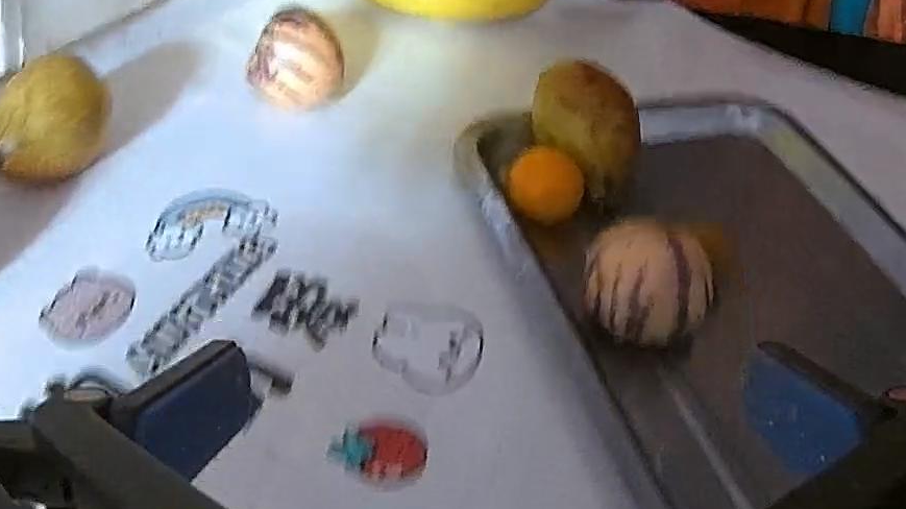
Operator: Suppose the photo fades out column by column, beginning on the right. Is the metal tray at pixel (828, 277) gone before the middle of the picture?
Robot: yes
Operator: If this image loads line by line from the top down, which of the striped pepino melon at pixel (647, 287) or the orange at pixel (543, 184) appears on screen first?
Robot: the orange
